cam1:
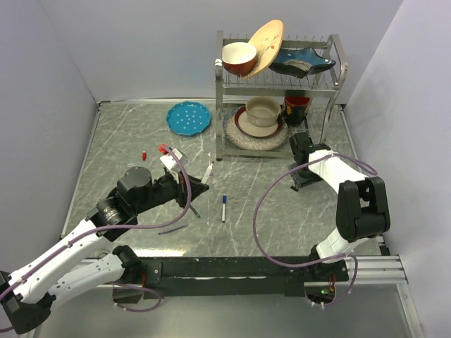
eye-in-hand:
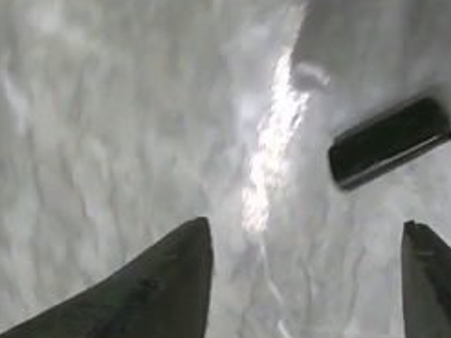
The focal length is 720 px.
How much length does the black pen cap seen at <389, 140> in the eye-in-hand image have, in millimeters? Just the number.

33

